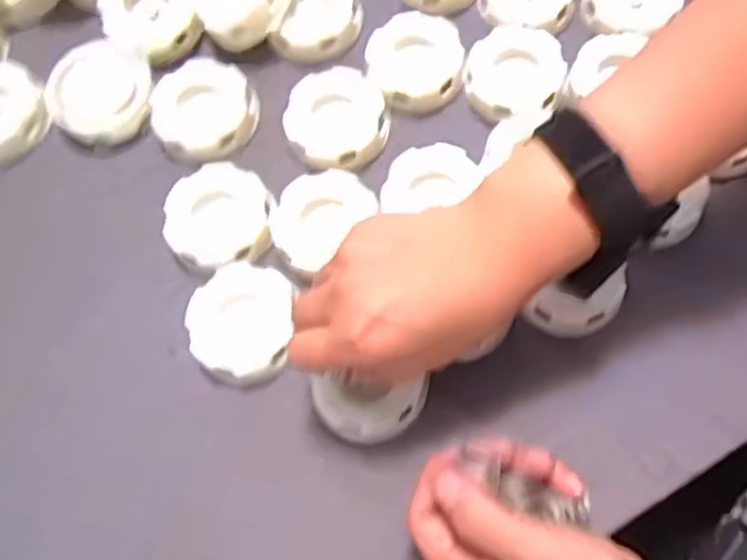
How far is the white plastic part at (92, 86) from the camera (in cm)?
45.8
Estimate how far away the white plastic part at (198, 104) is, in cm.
45.1
